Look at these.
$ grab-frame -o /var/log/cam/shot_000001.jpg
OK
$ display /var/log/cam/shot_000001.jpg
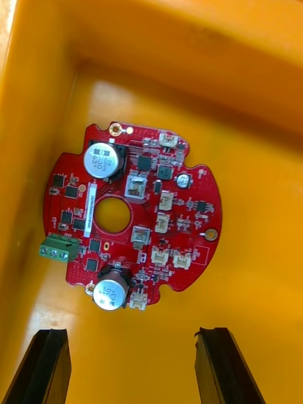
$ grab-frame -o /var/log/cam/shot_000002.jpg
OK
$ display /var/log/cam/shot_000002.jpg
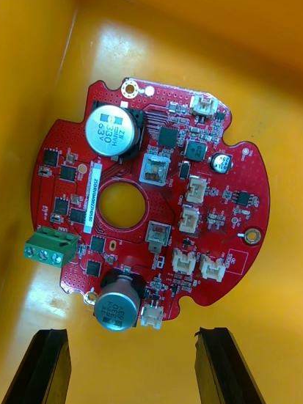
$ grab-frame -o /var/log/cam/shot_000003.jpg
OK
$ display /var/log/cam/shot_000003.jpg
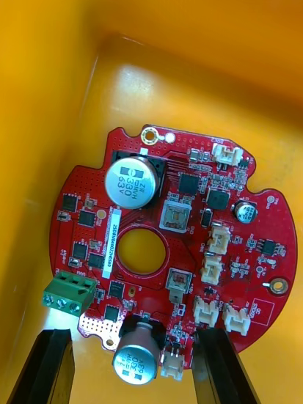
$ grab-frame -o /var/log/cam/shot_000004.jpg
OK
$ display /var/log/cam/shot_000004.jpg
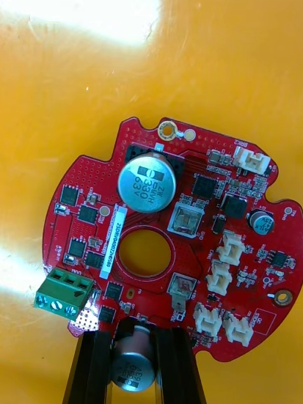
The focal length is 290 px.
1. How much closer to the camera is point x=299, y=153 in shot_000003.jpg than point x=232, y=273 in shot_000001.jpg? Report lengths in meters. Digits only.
0.058
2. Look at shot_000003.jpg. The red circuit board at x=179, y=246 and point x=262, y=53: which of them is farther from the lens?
red circuit board at x=179, y=246
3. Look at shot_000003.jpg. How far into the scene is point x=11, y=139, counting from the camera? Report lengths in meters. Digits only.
0.069
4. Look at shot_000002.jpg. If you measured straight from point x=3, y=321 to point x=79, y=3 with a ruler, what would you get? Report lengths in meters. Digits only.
0.135
